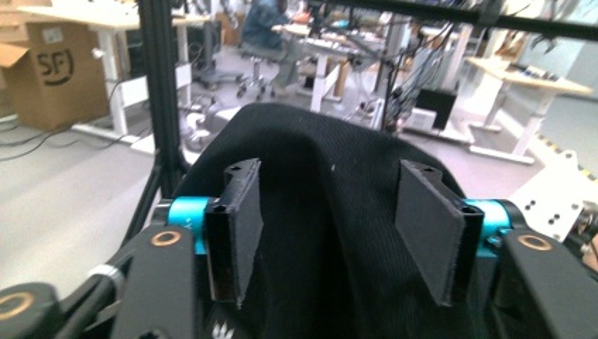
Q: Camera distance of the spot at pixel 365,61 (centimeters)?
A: 137 centimetres
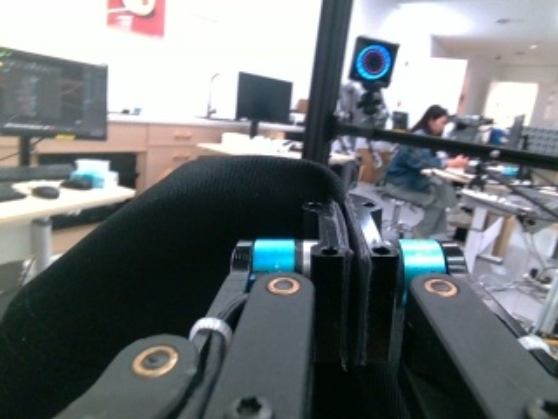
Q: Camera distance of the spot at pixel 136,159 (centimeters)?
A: 256 centimetres
